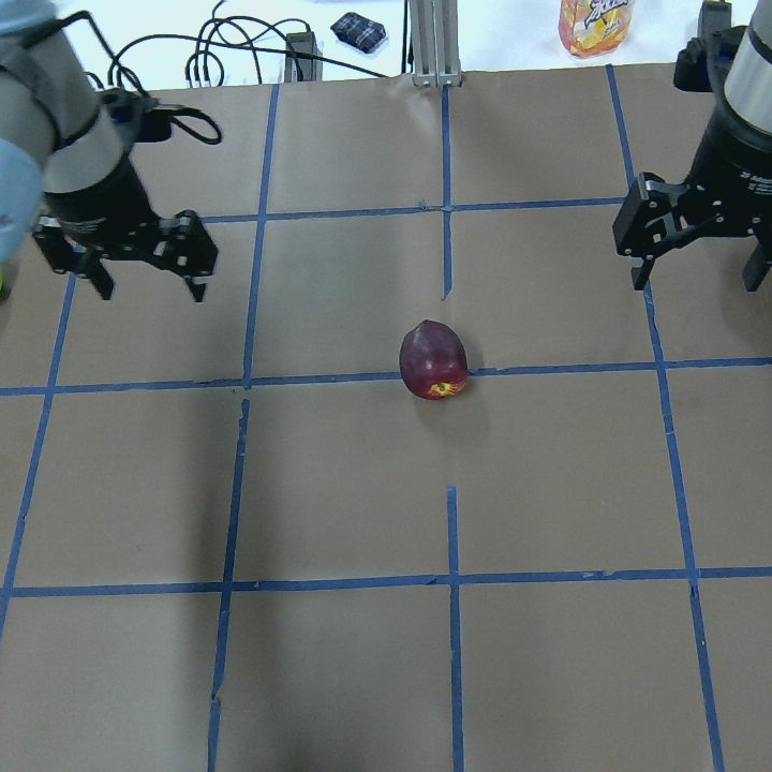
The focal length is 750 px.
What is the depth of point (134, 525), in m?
0.83
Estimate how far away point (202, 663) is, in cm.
76.4
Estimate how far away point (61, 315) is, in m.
0.94
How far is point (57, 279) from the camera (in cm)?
97.5
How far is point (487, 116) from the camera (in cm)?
104.3
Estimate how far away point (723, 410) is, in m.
0.84
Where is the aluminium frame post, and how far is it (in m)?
(433, 24), 0.973 m
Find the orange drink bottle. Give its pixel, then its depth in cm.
(587, 28), 114.4 cm
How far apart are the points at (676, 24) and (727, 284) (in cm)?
54.8
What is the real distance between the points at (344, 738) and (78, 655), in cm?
29.1
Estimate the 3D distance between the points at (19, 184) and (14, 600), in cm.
55.2
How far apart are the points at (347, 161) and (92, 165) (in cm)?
51.8
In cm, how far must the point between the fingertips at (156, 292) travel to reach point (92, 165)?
18.9
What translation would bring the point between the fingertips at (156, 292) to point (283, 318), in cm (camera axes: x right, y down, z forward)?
8.2, 0.8, 20.7
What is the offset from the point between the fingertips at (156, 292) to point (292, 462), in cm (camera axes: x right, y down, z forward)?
10.8, 17.8, 12.4
